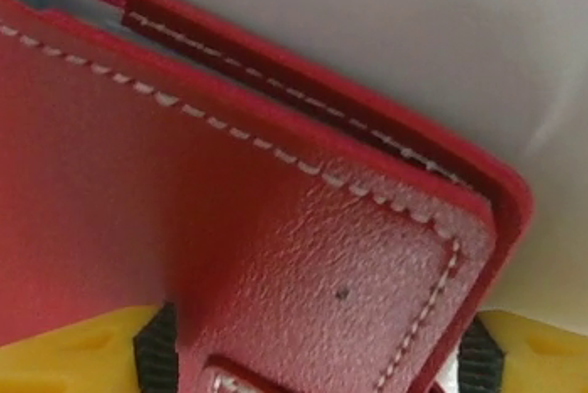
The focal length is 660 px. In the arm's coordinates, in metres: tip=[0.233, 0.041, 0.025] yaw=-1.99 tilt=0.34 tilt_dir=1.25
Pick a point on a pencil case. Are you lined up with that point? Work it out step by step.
Pencil case: pixel (197, 206)
Going straight down, the gripper lands at: (319, 340)
Offset right in the picture ≈ -0.013 m
Offset up in the picture ≈ 0.025 m
Picture right, in the arm's axes = (cos(yaw), sin(yaw)) = (cos(-1.99), sin(-1.99)) = (-0.407, -0.913)
Picture up, in the arm's axes = (-sin(yaw), cos(yaw)) = (0.913, -0.407)
Move = offset right · picture right + offset up · picture up = -0.013 · (-0.407, -0.913) + 0.025 · (0.913, -0.407) = (0.028, 0.002) m
New position = tip + move = (0.233, 0.041) + (0.028, 0.002) = (0.261, 0.043) m
Distance to move = √(0.028² + 0.002²) = 0.028 m
Lined up (within 0.02 m)? 0.028 ≥ 0.02, so no
